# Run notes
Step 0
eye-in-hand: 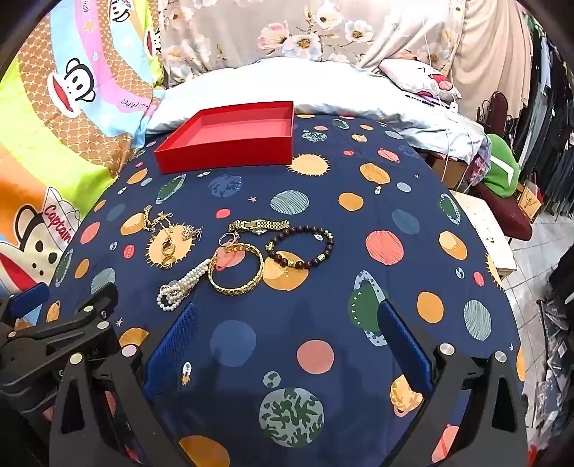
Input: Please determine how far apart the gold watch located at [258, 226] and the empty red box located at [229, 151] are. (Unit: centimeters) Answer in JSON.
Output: {"result_cm": 15.1}
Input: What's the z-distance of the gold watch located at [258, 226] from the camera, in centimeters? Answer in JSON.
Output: {"result_cm": 25.2}
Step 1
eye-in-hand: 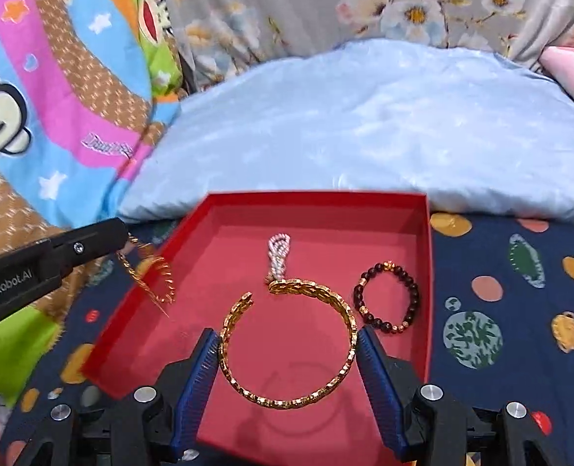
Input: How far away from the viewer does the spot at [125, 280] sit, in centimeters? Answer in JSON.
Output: {"result_cm": 33.8}
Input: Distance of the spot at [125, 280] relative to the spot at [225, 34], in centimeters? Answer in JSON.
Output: {"result_cm": 95.9}
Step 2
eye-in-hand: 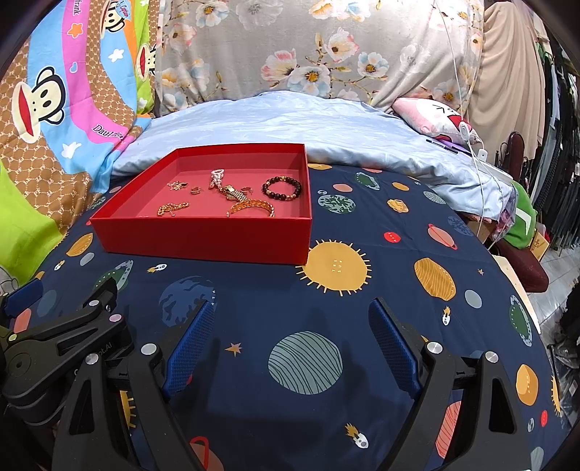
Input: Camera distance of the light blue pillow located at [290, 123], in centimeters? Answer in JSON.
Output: {"result_cm": 57.4}
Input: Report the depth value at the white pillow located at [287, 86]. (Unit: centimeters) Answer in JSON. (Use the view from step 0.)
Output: {"result_cm": 63.7}
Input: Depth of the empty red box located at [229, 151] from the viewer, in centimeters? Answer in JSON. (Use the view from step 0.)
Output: {"result_cm": 31.9}
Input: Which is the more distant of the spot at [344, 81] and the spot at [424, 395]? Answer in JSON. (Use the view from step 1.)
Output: {"result": "spot at [344, 81]"}
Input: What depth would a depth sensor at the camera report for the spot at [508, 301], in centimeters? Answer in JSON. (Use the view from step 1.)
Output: {"result_cm": 20.4}
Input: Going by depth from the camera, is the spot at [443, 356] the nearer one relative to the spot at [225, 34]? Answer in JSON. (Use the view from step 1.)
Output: {"result": true}
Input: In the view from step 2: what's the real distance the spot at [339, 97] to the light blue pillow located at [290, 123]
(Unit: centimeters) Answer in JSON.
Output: {"result_cm": 65.3}
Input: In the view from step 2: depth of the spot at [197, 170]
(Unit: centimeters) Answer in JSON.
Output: {"result_cm": 37.8}
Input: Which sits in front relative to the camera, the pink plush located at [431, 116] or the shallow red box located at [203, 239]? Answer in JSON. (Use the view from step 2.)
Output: {"result": "shallow red box"}
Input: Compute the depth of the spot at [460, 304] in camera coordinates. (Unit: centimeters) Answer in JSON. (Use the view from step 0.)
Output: {"result_cm": 18.0}
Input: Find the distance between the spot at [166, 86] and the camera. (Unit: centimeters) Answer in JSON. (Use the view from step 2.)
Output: {"result_cm": 80.7}
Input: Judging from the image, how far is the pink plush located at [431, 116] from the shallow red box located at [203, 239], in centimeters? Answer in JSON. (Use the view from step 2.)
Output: {"result_cm": 105.4}
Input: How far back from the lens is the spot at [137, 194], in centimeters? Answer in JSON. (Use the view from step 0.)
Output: {"result_cm": 32.0}
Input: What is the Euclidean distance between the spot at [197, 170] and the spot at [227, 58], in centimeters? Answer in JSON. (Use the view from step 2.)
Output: {"result_cm": 88.5}
